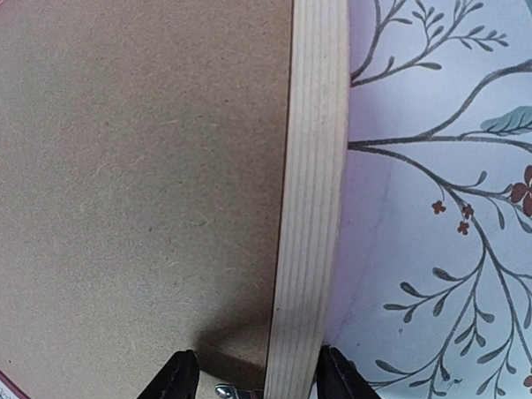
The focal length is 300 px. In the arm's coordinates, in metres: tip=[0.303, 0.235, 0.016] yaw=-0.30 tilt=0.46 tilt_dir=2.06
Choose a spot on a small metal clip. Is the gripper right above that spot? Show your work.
Small metal clip: at (248, 397)
Where the gripper would land: (260, 355)
Error right in the image ≈ -0.006 m
Error up in the image ≈ -0.023 m
Image right, in the arm's axes = (cos(yaw), sin(yaw)) = (cos(-0.30), sin(-0.30)) = (0.955, -0.296)
Image up, in the arm's axes = (-sin(yaw), cos(yaw)) = (0.296, 0.955)
Move = error right × image right + error up × image up = -0.006 × (0.955, -0.296) + (-0.023) × (0.296, 0.955) = (-0.013, -0.020) m
Goal = tip + move = (0.303, 0.235) + (-0.013, -0.020) = (0.290, 0.215) m
Distance to move = √((-0.013)² + (-0.020)²) = 0.024 m
Lined up (within 0.02 m)? 0.024 ≥ 0.02, so no
